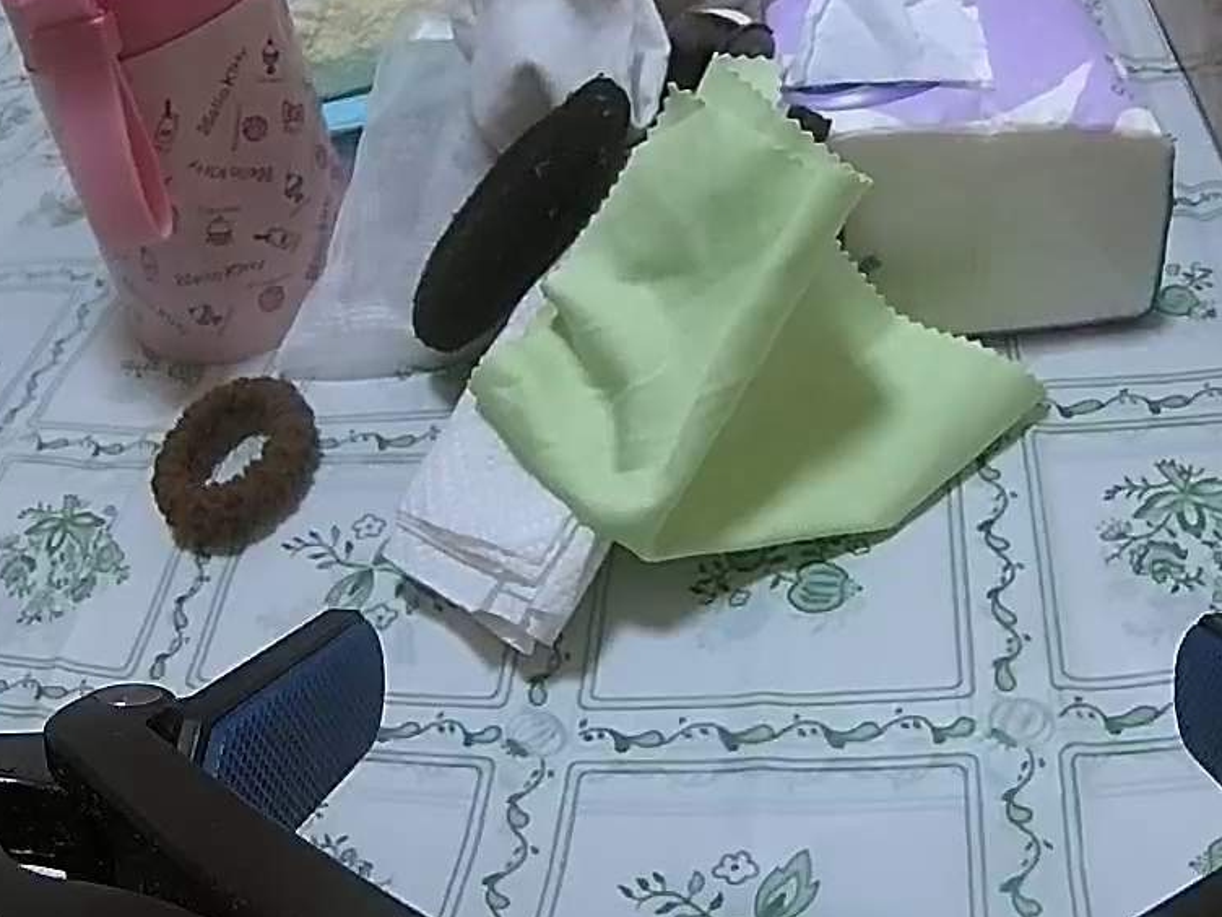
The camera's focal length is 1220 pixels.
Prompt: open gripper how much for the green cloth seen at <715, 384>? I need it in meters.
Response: 0.082 meters

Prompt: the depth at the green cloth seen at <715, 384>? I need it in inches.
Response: 9.9 inches

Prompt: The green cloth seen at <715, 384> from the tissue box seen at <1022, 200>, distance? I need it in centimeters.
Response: 9.3 centimeters

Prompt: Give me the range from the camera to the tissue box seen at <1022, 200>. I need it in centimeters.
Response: 29.1 centimeters

